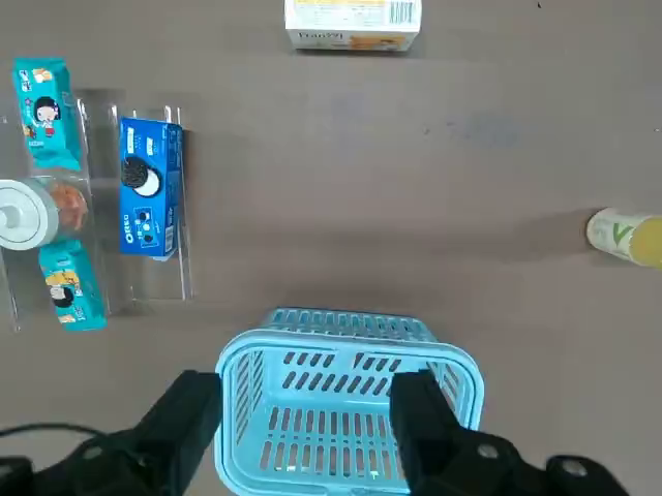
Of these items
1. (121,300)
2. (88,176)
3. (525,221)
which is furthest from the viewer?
(121,300)

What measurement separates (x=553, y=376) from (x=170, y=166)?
678 mm

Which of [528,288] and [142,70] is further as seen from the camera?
[528,288]

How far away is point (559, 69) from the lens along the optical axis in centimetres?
55.0

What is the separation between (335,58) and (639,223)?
1.476 feet

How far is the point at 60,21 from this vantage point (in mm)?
543

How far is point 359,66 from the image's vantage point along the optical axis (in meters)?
0.55

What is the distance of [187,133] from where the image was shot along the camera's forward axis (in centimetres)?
57.8

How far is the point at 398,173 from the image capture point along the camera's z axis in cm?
58.8

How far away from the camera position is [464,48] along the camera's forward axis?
1.790ft

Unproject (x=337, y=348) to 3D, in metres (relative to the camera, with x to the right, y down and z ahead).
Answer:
(0.004, 0.111, 0.460)

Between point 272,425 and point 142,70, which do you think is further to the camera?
point 272,425

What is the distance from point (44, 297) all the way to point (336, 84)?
56.8 cm

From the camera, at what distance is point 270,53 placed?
55.1 centimetres

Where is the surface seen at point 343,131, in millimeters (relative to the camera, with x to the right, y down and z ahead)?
(14, -173, 575)

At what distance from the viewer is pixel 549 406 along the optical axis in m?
0.68

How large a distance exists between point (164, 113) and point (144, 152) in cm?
10.0

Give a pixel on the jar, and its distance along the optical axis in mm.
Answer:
(69,207), 472 mm
